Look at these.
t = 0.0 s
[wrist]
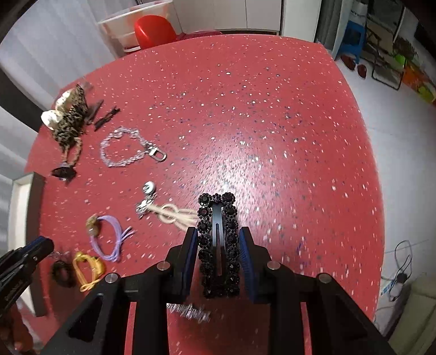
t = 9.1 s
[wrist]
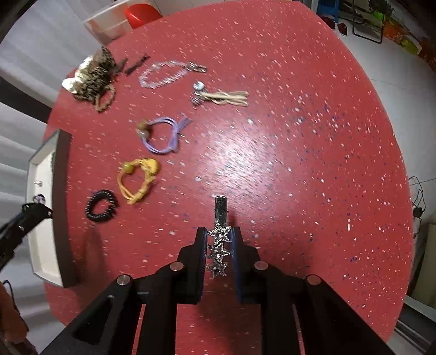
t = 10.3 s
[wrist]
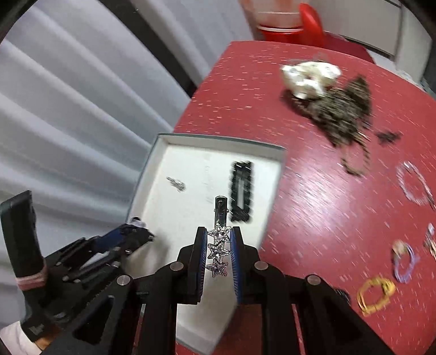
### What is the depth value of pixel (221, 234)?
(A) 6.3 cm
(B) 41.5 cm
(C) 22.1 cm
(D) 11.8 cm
D

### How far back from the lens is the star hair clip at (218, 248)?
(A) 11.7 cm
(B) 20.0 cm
A

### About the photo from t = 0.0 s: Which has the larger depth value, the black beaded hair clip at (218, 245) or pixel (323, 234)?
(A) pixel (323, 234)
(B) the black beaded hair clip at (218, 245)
A

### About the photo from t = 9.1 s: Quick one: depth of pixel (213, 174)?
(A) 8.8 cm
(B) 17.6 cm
B

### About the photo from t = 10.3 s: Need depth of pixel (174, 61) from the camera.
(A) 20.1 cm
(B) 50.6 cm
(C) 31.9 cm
B

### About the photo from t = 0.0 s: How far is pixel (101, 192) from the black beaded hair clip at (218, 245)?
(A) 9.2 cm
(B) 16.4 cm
B

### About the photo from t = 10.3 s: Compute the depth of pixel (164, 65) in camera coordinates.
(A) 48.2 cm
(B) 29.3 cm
A

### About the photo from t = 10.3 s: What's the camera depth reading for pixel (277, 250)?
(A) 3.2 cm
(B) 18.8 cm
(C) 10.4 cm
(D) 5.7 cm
B

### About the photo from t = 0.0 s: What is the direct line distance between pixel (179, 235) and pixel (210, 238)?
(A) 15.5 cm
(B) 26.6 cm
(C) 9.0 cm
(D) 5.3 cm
D

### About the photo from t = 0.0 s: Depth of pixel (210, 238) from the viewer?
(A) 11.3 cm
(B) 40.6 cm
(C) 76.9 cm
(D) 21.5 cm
A

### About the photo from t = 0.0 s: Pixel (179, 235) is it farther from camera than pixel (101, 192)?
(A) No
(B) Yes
A

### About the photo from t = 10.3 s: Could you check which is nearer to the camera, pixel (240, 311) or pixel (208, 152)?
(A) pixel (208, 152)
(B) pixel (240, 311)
B

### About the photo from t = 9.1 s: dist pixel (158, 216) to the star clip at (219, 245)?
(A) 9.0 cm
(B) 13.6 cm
A

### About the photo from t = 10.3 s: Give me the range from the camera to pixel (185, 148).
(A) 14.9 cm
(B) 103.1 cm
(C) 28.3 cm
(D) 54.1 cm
C

